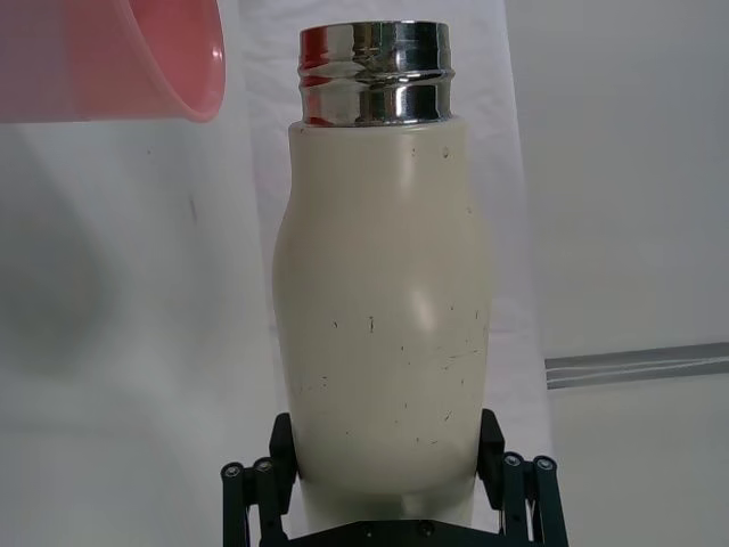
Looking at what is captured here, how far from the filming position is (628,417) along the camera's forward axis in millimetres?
735

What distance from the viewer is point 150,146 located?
0.275m

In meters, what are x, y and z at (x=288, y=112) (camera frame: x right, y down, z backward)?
(-0.095, -0.201, -0.534)

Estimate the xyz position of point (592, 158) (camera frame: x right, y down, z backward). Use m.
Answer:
(0.359, -0.195, -0.714)

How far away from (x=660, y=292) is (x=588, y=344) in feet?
0.464

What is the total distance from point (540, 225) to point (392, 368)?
67.8 centimetres

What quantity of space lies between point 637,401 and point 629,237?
27.0 centimetres

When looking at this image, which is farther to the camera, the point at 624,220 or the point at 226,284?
the point at 624,220

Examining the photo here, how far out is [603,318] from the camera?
0.730 metres

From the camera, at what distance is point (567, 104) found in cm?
71.1

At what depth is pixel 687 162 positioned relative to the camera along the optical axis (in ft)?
2.312

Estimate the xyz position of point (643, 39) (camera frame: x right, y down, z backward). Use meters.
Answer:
(0.430, -0.379, -0.697)

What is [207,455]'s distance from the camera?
1.010 ft

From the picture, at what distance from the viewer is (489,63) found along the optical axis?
1.728 ft

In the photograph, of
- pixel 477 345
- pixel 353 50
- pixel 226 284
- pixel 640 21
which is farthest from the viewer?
pixel 640 21

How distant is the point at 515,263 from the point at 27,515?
1.580 feet

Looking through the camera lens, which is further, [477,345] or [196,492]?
[196,492]

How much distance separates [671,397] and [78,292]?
0.841 m

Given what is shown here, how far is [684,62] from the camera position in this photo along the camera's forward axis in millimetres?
695

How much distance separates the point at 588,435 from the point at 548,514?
710 millimetres

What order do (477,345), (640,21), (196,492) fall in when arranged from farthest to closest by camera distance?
(640,21)
(196,492)
(477,345)

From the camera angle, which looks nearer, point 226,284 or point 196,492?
point 196,492

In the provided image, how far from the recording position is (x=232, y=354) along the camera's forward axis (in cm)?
37.6
